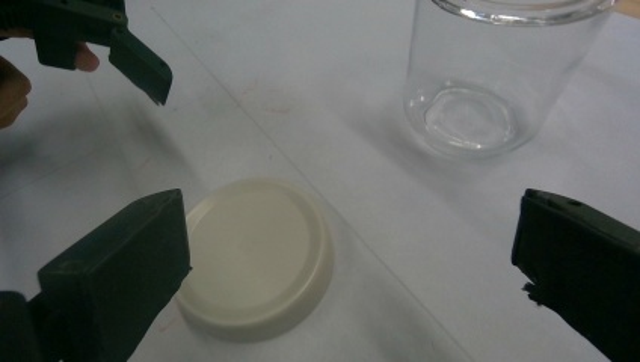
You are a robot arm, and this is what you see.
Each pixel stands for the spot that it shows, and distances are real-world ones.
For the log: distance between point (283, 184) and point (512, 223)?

4.9 inches

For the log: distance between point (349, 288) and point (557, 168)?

5.6 inches

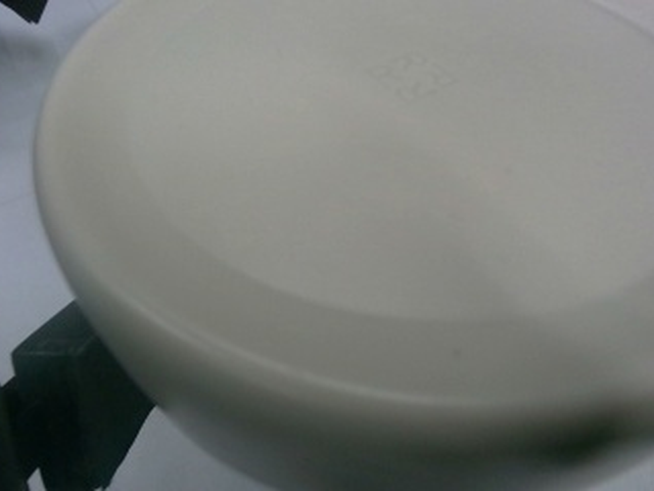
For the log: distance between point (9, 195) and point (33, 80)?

4.2 inches

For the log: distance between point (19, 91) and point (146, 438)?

9.9 inches

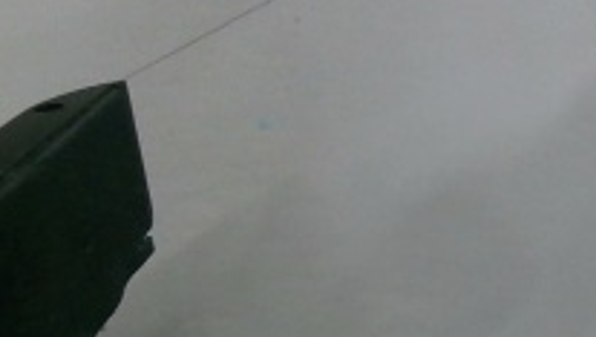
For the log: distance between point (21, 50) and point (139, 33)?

0.9 inches

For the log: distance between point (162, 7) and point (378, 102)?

2.0 inches

